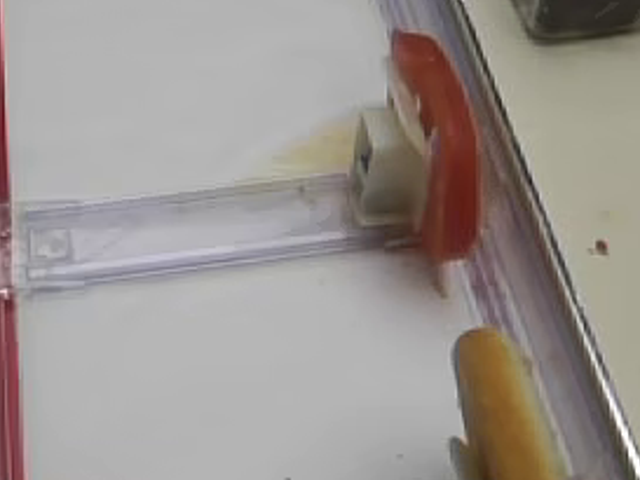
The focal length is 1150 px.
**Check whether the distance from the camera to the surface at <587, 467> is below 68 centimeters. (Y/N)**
Y

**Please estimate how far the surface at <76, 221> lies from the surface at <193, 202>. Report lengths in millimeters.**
That's roughly 43 millimeters.

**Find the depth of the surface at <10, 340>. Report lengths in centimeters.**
Maybe 37.9 centimeters.

